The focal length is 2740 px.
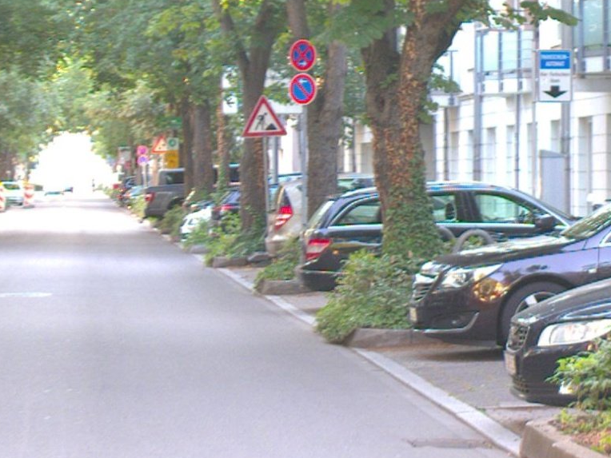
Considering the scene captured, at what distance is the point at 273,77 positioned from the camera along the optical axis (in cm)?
4926

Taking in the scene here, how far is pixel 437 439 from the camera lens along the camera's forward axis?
16.7 meters

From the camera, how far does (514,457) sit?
626 inches

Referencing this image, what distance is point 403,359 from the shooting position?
23.5m

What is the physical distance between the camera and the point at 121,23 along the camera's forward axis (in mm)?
71426

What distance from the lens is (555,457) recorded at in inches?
584

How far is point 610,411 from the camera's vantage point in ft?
48.8

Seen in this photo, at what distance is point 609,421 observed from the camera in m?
15.0
